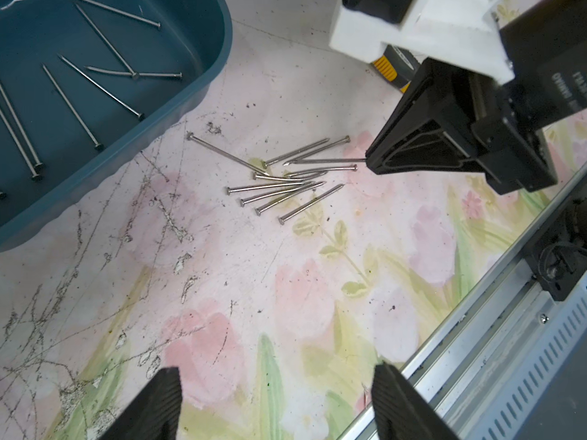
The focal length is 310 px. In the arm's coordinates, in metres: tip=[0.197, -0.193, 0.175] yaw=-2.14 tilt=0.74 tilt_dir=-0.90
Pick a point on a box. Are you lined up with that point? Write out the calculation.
Box: at (219, 64)
Going straight down, the gripper lands at: (220, 323)
Gap right in the picture ≈ -0.014 m
Gap up in the picture ≈ 0.165 m
Picture right, in the arm's axes = (cos(yaw), sin(yaw)) = (cos(-2.14), sin(-2.14)) = (-0.539, -0.842)
Picture up, in the arm's axes = (-sin(yaw), cos(yaw)) = (0.842, -0.539)
Move = gap right · picture right + gap up · picture up = -0.014 · (-0.539, -0.842) + 0.165 · (0.842, -0.539) = (0.146, -0.077) m
Goal = tip + move = (0.197, -0.193) + (0.146, -0.077) = (0.343, -0.270) m
Distance to move = √(0.146² + (-0.077)²) = 0.165 m
Lined up (within 0.02 m)? 0.165 ≥ 0.02, so no
